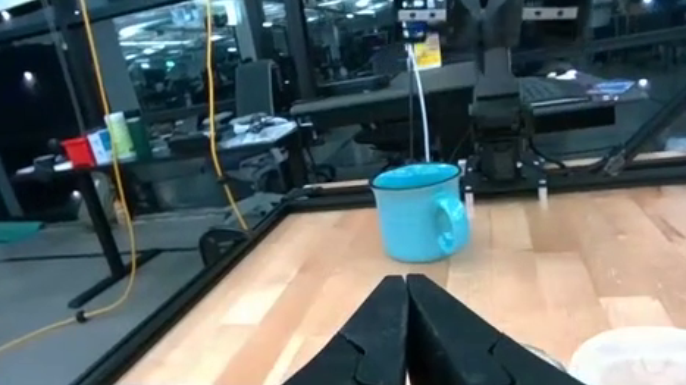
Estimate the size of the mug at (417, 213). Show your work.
Actual size ~ 10.0 cm
Edges: (379, 220), (465, 205)
Size in the image = sqrt((465 - 379)**2 + (220 - 205)**2) = 87 px
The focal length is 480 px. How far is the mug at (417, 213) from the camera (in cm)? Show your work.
Distance = focal length * actual size / size in the image = 480 * 10.0 / 87 = 55.2 cm
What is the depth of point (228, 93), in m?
3.546
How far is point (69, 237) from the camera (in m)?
3.827
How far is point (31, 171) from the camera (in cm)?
217.5
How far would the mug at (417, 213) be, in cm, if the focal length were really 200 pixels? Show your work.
Distance = focal length * actual size / size in the image = 200 * 10.0 / 87 = 23.0 cm
